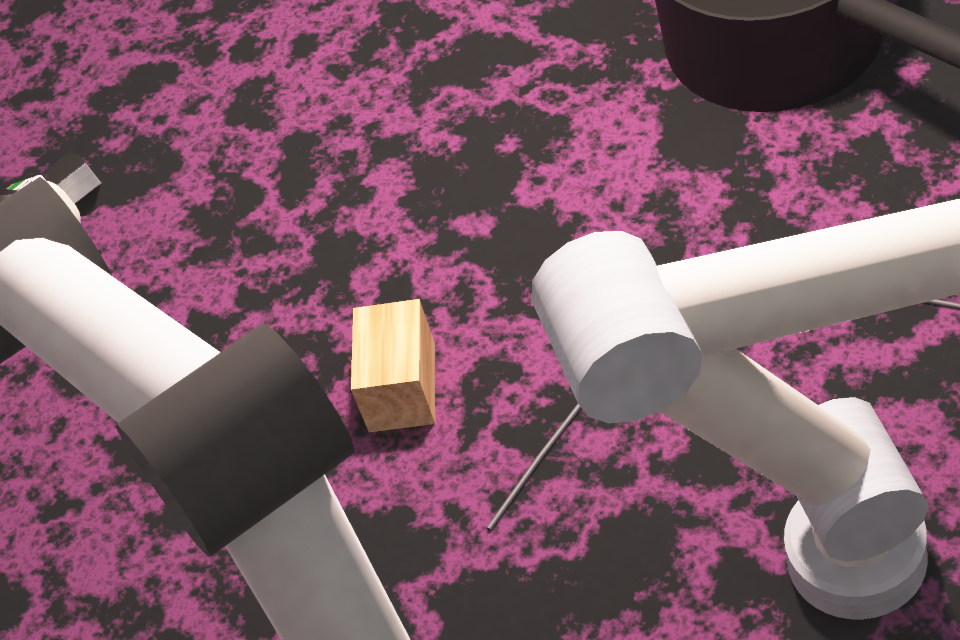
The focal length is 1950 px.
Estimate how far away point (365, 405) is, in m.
1.298
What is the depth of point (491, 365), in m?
1.337
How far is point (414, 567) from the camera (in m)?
1.249
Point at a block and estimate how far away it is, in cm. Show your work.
Position in the image: (393, 365)
Edges: (393, 303), (393, 428)
Span in pixels = 428 - 303 = 125 px
Actual span ≈ 8.4 cm
Depth = focal length * actual span / span in pixels = 1950 * 8.4 / 125 = 131.0 cm
